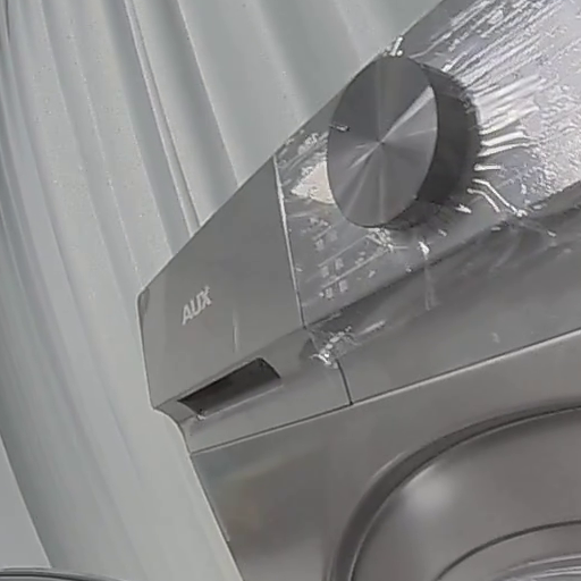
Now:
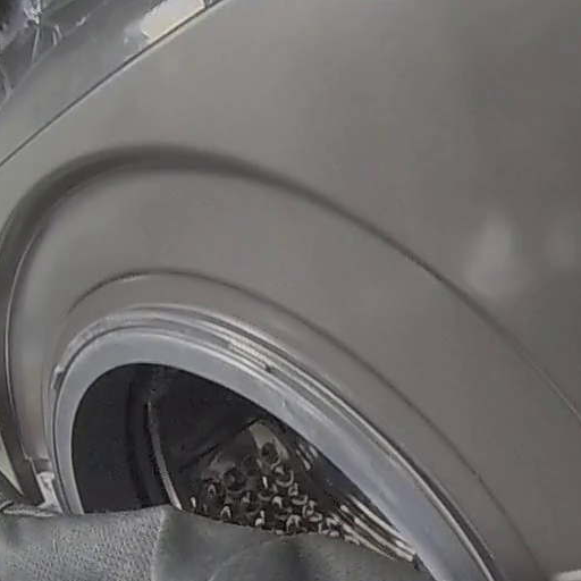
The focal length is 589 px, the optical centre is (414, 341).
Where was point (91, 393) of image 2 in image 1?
out of view
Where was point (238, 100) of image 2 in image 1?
out of view
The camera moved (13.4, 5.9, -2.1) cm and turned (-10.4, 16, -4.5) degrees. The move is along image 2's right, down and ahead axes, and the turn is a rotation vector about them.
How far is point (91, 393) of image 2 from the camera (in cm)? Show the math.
In image 1: out of view, so can't triangulate
Depth by eye ≈ 29.6 cm
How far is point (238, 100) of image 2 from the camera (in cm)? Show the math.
In image 1: out of view, so can't triangulate
Depth by eye ≈ 16.7 cm
